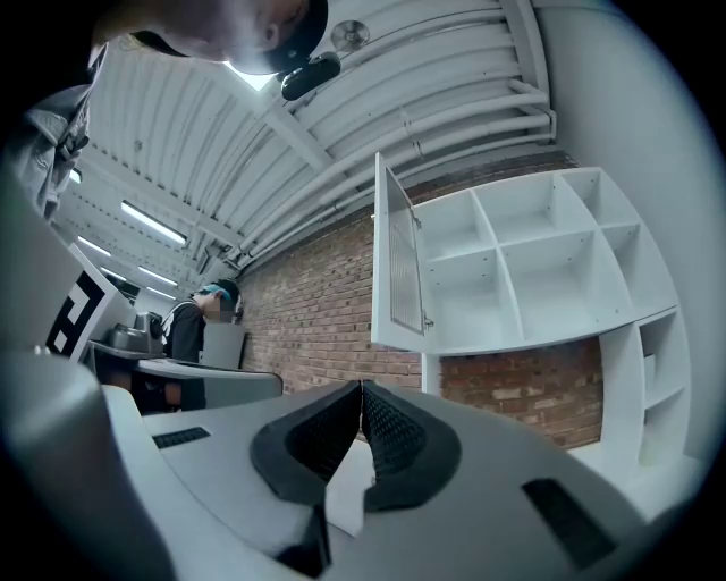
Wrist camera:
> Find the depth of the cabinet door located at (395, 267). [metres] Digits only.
0.39
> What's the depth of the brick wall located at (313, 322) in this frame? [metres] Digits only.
1.29
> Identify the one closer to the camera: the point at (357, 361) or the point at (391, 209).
point at (391, 209)
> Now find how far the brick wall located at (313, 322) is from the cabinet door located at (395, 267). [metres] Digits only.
1.05
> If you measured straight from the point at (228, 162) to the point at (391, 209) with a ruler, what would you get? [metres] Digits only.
2.08
